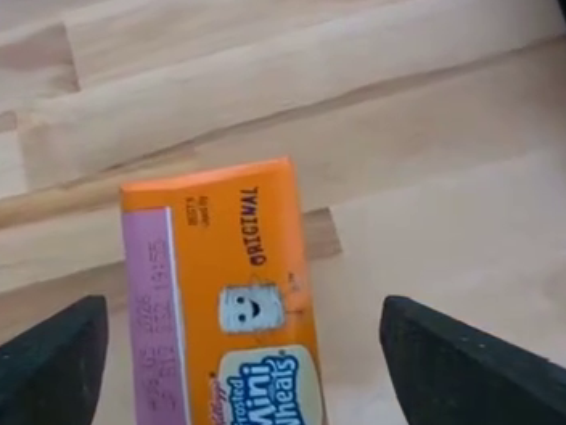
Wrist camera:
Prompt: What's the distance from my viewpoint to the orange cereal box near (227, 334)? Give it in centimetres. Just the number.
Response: 11.4

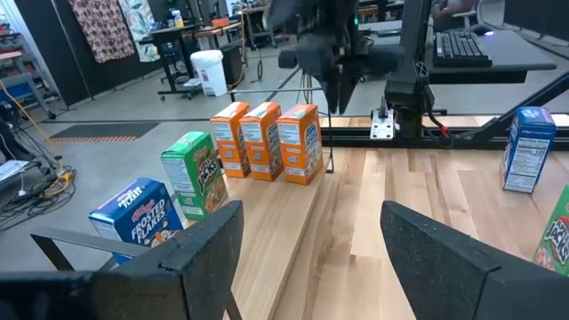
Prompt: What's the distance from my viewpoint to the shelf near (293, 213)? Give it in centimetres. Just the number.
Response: 44.3

